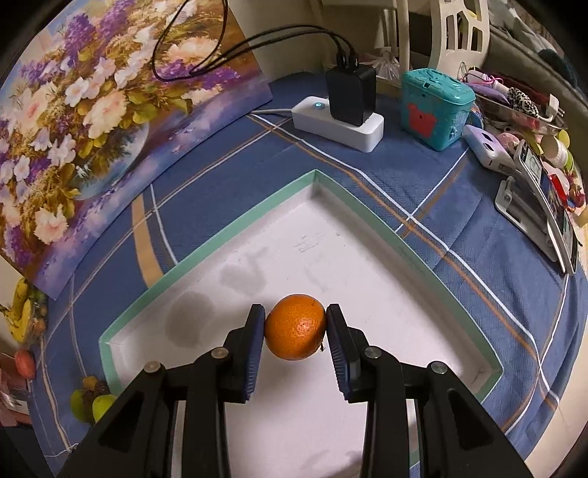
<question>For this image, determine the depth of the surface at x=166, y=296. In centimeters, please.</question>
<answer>19.0cm.</answer>
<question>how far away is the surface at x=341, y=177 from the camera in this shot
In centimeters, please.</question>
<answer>21.9cm.</answer>
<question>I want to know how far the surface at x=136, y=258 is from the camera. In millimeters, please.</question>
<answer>227mm.</answer>
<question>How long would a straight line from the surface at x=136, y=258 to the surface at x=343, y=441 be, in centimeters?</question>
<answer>28.5cm.</answer>
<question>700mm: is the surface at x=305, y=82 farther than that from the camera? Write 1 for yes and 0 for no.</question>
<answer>0</answer>
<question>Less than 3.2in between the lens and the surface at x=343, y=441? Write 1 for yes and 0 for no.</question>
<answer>0</answer>
